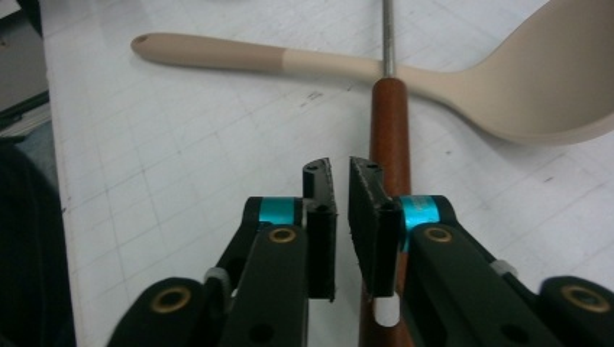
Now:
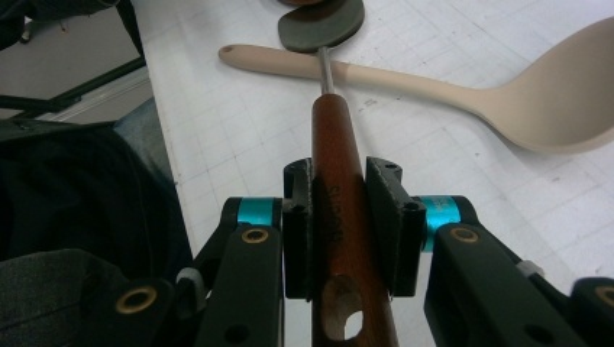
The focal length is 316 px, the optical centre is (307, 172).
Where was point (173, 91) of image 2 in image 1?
[73, 93]
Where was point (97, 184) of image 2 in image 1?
out of view
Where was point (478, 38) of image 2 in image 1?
[439, 17]
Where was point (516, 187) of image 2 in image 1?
[500, 192]
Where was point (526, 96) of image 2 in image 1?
[502, 77]
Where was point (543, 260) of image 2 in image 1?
hidden
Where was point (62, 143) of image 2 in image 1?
out of view
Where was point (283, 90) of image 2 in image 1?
[209, 85]
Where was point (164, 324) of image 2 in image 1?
on the gripper
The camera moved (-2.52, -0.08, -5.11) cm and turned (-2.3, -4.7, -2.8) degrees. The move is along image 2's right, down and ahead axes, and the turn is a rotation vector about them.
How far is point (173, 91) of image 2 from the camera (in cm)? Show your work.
Match in image 1: (73, 93)
Lens distortion: small
Corrected for the turn = (73, 93) rotated by (2.3, 4.7, 2.8) degrees = (113, 74)
Shift in x = 113 - 173 = -60 px
Pixels from centre = 113 - 307 = -194 px
Depth = (focal length * move right - pixels from centre * move ahead) / shift = (316 * (-2.52) - (-194) * (-5.11)) / (-60) = (-796.32 - 991.34) / (-60) = -1787.66 / (-60) = 29.8 cm
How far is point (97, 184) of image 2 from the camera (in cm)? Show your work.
Match in image 1: out of view, so can't triangulate
Depth by eye ~ 30.8 cm
